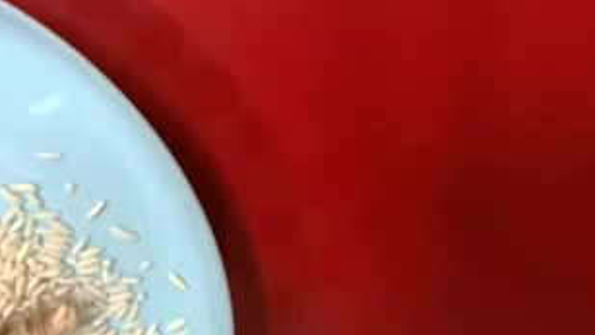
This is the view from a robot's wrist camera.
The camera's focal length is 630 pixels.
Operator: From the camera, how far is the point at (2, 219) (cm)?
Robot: approx. 15.8cm
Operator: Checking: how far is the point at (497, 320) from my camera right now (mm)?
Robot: approx. 179mm
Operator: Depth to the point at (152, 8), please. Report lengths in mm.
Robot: approx. 152mm
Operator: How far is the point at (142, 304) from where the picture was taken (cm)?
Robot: approx. 16.7cm
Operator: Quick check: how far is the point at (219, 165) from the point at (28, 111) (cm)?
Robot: approx. 4.8cm
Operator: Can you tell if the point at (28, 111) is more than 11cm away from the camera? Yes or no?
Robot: yes
